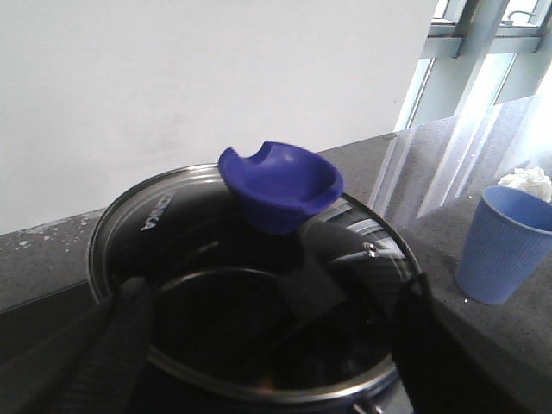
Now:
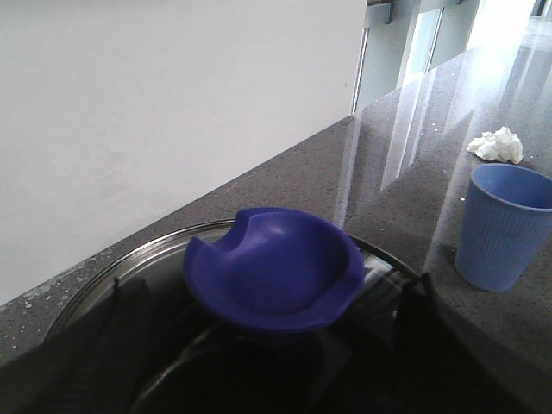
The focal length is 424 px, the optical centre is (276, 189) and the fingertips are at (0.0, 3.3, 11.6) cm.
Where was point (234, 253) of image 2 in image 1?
[255, 166]
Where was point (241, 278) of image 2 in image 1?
[256, 181]
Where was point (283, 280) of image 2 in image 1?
[284, 189]
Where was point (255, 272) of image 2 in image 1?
[267, 181]
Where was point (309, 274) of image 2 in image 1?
[303, 189]
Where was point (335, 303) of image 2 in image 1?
[314, 204]
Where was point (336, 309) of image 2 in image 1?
[313, 207]
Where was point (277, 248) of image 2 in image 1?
[286, 171]
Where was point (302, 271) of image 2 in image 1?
[299, 187]
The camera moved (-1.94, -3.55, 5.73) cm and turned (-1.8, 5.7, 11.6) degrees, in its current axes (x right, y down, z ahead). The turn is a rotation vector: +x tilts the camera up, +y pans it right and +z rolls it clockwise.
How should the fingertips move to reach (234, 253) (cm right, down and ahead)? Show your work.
Same point in image 1: (255, 166)
Lens distortion: small
Without the rotation = (255, 166) rotated by (1.8, -5.7, -11.6) degrees = (207, 161)
Disparity in y = 161 - 253 = -92 px
Pixels from centre = 161 - 189 = -28 px
Depth = (focal length * move down - pixels from centre * move ahead) / disparity = (424 * (-3.55) - (-28) * 5.73) / (-92) = (-1505.2 - (-160.44)) / (-92) = -1344.76 / (-92) = 14.6 cm
Right of the camera = (x - centre x) * depth / focal length = (234 - 276) * 14.6 / 424 = -1.4 cm
Down from the camera = (y - centre y) * depth / focal length = (253 - 189) * 14.6 / 424 = 2.2 cm
From the fingertips = (right, down, depth) - fingertips = (-1.4, 2.2, 14.6) - (0.0, 3.3, 11.6) = (-1.4, -1.1, 3.0) cm
Between the fingers? no
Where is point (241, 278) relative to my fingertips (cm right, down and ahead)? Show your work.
Same point in image 1: (256, 181)
Lens distortion: small
Without the rotation = (256, 181) rotated by (1.8, -5.7, -11.6) degrees = (211, 176)
Disparity in y = 176 - 278 = -102 px
Pixels from centre = 176 - 189 = -13 px
Depth = (focal length * move down - pixels from centre * move ahead) / disparity = (424 * (-3.55) - (-13) * 5.73) / (-102) = (-1505.2 - (-74.49)) / (-102) = -1430.71 / (-102) = 14.0 cm
Right of the camera = (x - centre x) * depth / focal length = (241 - 276) * 14.0 / 424 = -1.2 cm
Down from the camera = (y - centre y) * depth / focal length = (278 - 189) * 14.0 / 424 = 2.9 cm
From the fingertips = (right, down, depth) - fingertips = (-1.2, 2.9, 14.0) - (0.0, 3.3, 11.6) = (-1.2, -0.4, 2.4) cm
Between the fingers? no
